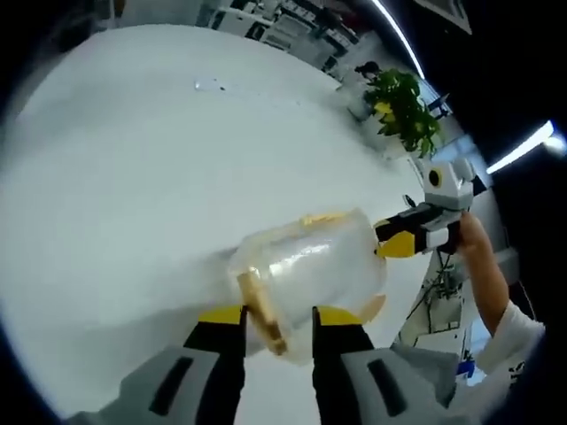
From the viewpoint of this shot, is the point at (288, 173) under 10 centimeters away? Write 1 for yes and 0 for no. 0
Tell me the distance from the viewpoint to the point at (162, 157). About 17.6 centimeters
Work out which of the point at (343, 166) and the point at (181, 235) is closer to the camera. The point at (181, 235)
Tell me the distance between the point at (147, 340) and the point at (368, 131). About 80.3 centimeters
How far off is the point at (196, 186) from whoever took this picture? About 18.9 centimeters
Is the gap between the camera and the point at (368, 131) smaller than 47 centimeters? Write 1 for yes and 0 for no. 0
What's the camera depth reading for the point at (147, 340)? About 10.4 centimeters
